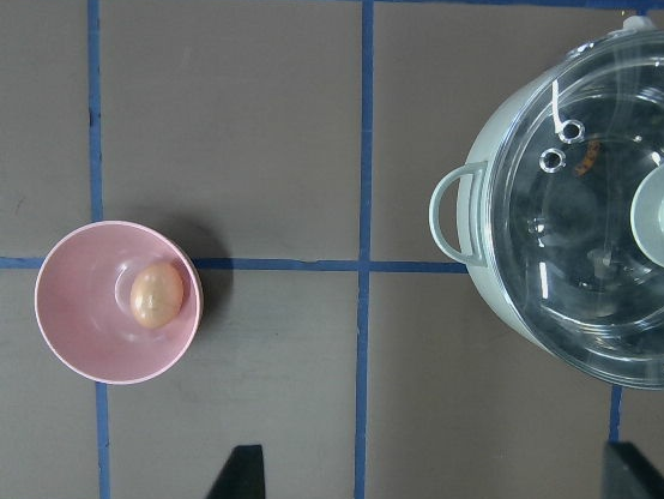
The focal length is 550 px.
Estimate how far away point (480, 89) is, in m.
0.494
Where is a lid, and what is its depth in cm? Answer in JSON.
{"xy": [599, 245], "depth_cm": 46.0}
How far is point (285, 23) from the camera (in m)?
0.487
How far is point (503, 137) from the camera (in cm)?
36.5
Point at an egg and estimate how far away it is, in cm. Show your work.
Position in the image: (157, 295)
Edges: (134, 318), (180, 272)
Size in the image = sqrt((180 - 134)^2 + (318 - 272)^2) = 65 px
Actual size ≈ 5.4 cm
Depth = focal length * actual size / size in the image = 550 * 5.4 / 65 = 45.7 cm
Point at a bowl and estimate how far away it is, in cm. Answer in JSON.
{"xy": [85, 335], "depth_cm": 47.7}
